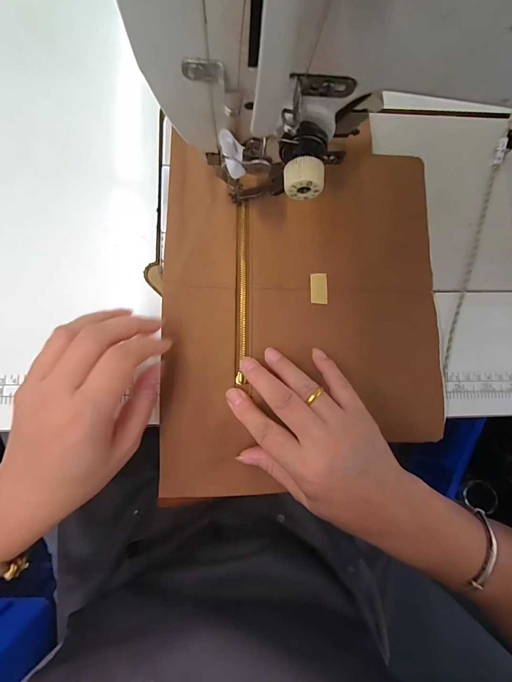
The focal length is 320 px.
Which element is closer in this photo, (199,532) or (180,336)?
(180,336)

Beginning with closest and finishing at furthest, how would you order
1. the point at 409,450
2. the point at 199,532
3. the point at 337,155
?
the point at 337,155
the point at 199,532
the point at 409,450

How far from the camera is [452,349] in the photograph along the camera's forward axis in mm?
284

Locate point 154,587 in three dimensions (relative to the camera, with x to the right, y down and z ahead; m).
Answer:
(-0.081, 0.197, 0.255)

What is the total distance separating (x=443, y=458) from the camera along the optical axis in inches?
28.73

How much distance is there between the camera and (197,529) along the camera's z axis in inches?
14.38

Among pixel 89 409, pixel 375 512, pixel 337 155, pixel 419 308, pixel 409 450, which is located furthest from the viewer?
pixel 409 450

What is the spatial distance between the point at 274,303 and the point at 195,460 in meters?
0.149

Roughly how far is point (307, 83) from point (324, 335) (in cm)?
17.6

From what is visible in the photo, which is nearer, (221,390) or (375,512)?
(375,512)

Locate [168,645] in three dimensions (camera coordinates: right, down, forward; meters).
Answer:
(-0.056, 0.193, 0.202)

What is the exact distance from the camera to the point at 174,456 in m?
0.262

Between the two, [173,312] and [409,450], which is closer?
[173,312]

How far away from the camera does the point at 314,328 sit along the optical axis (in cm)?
27.4

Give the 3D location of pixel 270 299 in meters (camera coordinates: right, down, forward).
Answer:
(0.013, -0.036, 0.276)

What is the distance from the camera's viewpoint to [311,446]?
21.5cm

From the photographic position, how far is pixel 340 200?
0.955 ft

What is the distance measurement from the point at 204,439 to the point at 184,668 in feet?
0.450

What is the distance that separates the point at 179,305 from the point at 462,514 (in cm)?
26.8

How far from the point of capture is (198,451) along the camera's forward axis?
0.878 feet

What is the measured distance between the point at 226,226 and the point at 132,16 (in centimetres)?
17.1

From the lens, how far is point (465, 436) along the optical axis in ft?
2.255

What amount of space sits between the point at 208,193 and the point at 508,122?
0.980 feet
